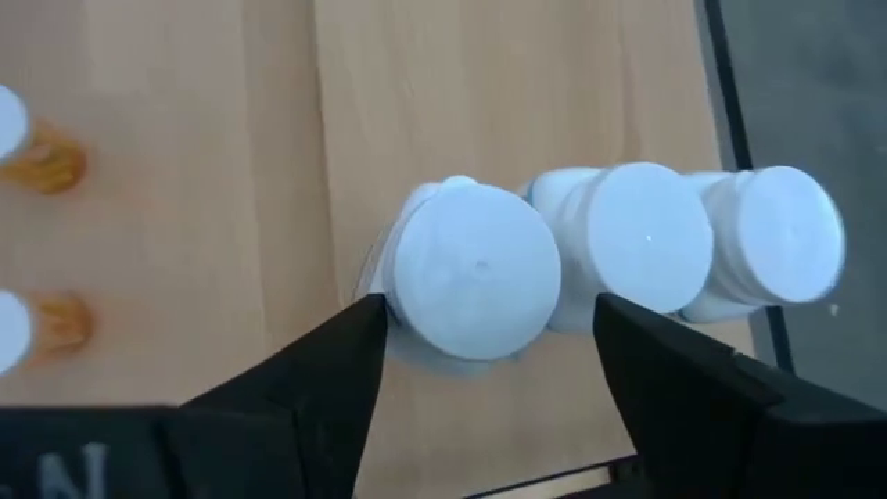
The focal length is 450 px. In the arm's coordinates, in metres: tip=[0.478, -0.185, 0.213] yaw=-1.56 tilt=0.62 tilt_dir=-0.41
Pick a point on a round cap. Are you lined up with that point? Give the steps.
Round cap: pixel (476, 262)
Spot straight below the gripper: (486, 326)
Gap right in the picture: about -0.008 m
Gap up in the picture: about 0.013 m
Picture right, in the arm's axes = (cos(yaw), sin(yaw)) = (cos(-1.56), sin(-1.56)) = (0.011, -1.000)
Picture up, in the arm's axes = (-sin(yaw), cos(yaw)) = (1.000, 0.011)
Move = gap right * picture right + gap up * picture up = -0.008 * (0.011, -1.000) + 0.013 * (1.000, 0.011) = (0.013, 0.008) m
New position = tip + move = (0.478, -0.185) + (0.013, 0.008) = (0.491, -0.177) m
Distance to move = sqrt(0.013^2 + 0.008^2) = 0.015 m
Lined up (within 0.02 m)? 0.015 < 0.02, so yes
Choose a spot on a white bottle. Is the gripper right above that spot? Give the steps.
White bottle: pixel (774, 215)
Spot straight below the gripper: (486, 326)
Gap right in the picture: about 0.083 m
Gap up in the picture: about 0.031 m
Picture right, in the arm's axes = (cos(yaw), sin(yaw)) = (cos(-1.56), sin(-1.56)) = (0.011, -1.000)
Picture up, in the arm's axes = (-sin(yaw), cos(yaw)) = (1.000, 0.011)
Move = gap right * picture right + gap up * picture up = 0.083 * (0.011, -1.000) + 0.031 * (1.000, 0.011) = (0.032, -0.083) m
New position = tip + move = (0.478, -0.185) + (0.032, -0.083) = (0.510, -0.268) m
Distance to move = sqrt(0.032^2 + (-0.083)^2) = 0.089 m
Lined up (within 0.02 m)? 0.089 >= 0.02, so no
